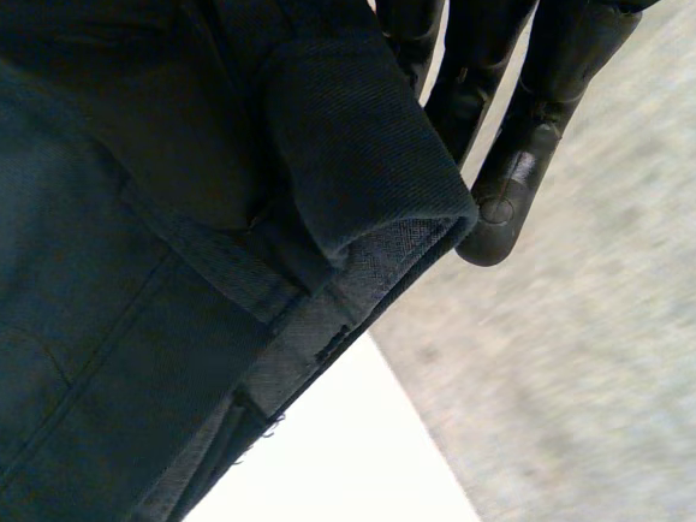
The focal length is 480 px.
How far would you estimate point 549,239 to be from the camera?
0.632 metres

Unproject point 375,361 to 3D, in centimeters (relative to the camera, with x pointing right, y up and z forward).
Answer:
(4.3, -15.5, 73.7)

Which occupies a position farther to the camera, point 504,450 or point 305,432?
point 504,450

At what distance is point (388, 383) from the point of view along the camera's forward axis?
2.378 ft

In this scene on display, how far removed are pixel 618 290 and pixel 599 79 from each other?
26.8 centimetres

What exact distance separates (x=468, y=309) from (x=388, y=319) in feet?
0.424

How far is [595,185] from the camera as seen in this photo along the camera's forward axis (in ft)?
1.983

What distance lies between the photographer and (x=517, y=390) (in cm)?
65.4

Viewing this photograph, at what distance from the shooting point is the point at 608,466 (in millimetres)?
597

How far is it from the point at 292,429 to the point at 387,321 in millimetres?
286

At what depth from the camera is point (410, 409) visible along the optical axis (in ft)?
2.383

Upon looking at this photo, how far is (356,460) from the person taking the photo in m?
0.559

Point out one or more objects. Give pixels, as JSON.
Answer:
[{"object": "garment", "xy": [103, 328]}]

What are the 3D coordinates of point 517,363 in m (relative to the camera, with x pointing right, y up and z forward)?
(0.232, -0.140, 0.653)

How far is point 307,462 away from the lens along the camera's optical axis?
498 millimetres

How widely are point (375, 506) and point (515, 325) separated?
29.8cm

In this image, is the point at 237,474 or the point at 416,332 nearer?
the point at 237,474
